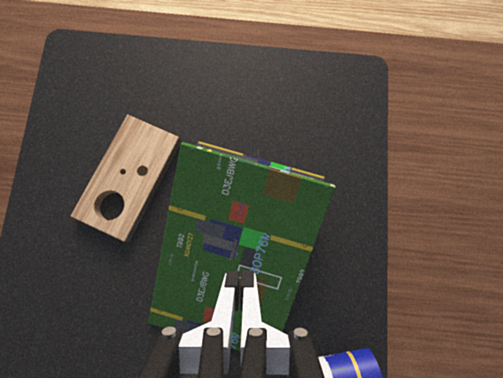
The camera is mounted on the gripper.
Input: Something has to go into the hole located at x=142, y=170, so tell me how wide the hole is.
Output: 0.01 m
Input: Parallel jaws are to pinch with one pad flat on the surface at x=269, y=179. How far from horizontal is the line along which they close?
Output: 60°
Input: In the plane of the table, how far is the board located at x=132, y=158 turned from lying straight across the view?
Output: 66°
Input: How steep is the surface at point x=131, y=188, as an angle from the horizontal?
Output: 0°
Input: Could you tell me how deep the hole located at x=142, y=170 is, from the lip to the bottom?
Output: 0.01 m
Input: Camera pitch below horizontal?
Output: 79°
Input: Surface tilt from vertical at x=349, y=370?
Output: 53°
